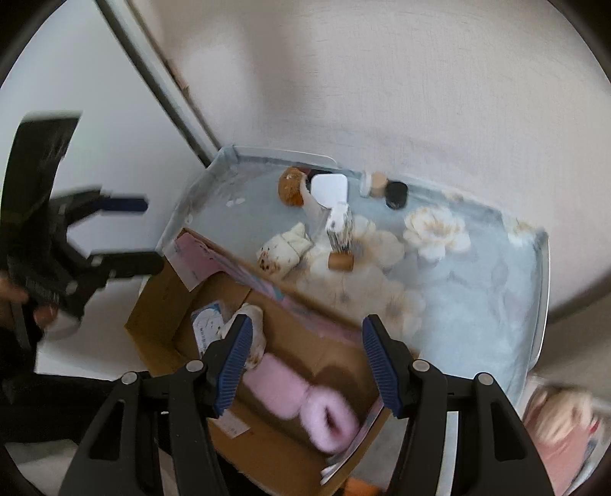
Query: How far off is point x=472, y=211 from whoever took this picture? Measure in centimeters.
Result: 28.0cm
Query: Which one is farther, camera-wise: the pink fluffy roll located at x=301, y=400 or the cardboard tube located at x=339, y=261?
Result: the cardboard tube
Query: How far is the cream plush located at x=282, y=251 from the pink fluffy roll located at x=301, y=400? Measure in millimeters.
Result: 196mm
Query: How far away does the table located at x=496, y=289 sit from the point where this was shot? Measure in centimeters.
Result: 23.2cm
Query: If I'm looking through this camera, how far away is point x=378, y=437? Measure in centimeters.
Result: 19.8cm
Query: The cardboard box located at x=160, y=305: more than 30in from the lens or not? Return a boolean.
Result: false
